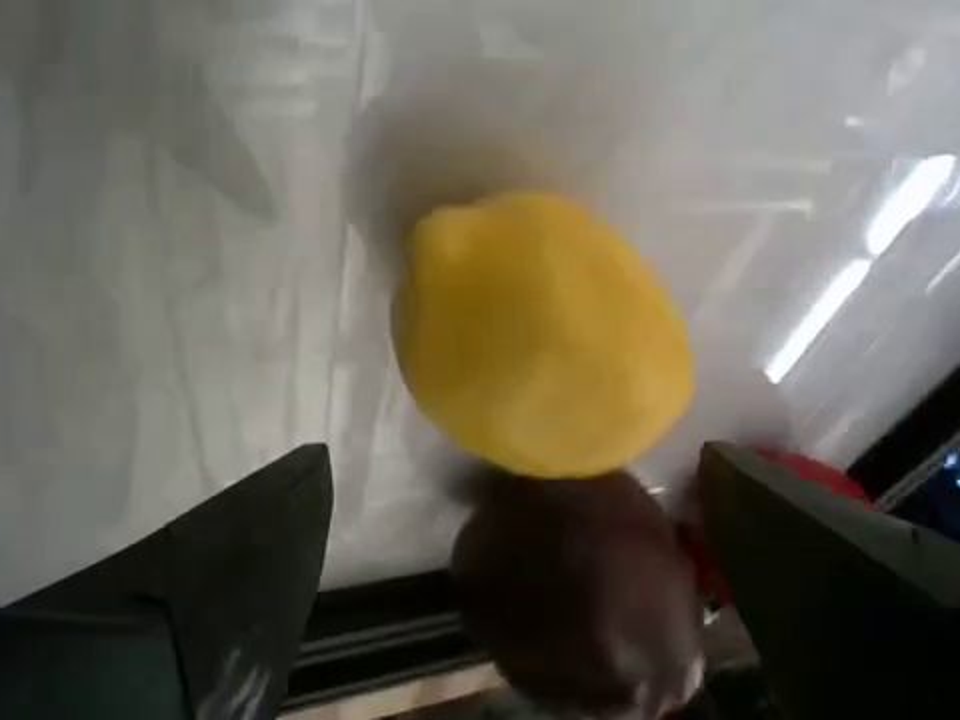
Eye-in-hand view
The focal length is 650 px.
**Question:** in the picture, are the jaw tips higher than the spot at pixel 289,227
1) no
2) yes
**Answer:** 1

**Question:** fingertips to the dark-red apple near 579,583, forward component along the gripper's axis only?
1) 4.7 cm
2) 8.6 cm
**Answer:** 1

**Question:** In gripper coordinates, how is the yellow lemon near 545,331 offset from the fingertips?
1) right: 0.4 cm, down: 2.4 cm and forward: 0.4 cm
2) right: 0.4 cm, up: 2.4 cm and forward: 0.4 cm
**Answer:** 2

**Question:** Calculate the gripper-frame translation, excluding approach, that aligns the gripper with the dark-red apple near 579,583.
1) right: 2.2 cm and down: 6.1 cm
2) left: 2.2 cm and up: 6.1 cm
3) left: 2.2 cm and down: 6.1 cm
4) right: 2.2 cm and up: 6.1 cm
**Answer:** 1

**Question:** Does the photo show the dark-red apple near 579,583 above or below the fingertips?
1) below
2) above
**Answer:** 1

